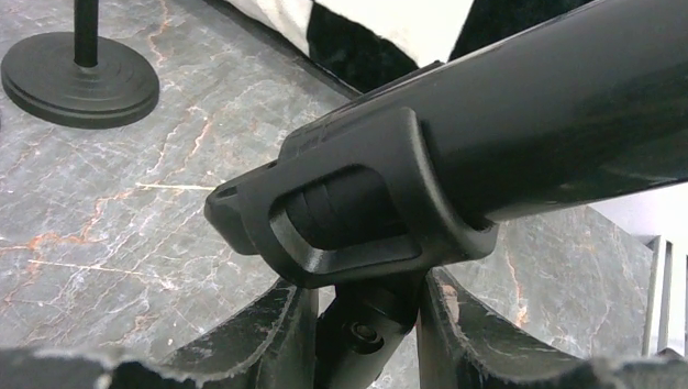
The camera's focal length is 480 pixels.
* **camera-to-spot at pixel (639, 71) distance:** 6 cm
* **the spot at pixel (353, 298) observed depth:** 11 cm
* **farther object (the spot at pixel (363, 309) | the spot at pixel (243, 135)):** The spot at pixel (243, 135)
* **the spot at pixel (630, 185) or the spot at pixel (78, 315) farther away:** The spot at pixel (78, 315)
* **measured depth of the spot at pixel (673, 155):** 6 cm
